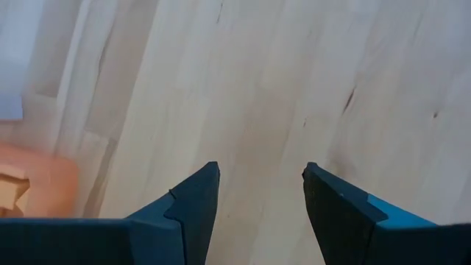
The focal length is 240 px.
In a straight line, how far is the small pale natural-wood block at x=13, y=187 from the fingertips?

30.7 centimeters

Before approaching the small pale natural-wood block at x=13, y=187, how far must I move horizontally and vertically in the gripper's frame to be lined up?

26.2 centimeters left / 9.0 centimeters down

